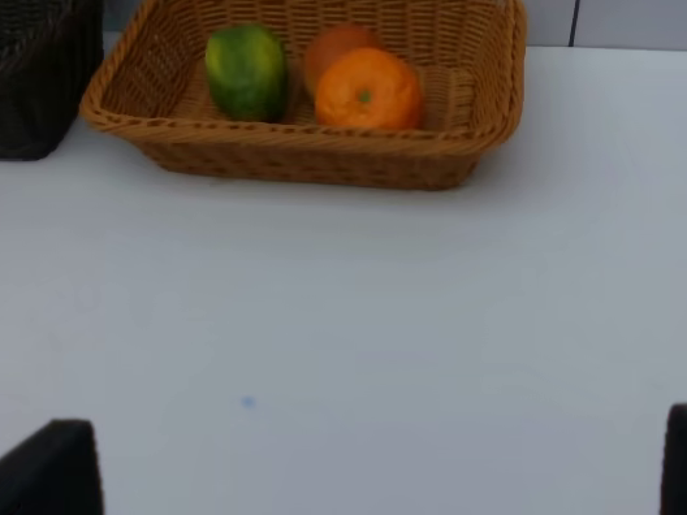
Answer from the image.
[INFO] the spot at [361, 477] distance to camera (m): 0.406
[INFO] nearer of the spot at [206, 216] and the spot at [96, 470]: spot at [96, 470]
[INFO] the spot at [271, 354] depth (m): 0.465
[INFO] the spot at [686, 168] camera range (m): 0.551
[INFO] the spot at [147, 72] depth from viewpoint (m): 0.601
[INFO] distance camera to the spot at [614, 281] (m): 0.484
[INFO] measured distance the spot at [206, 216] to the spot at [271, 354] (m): 0.135
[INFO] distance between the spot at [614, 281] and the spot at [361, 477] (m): 0.202
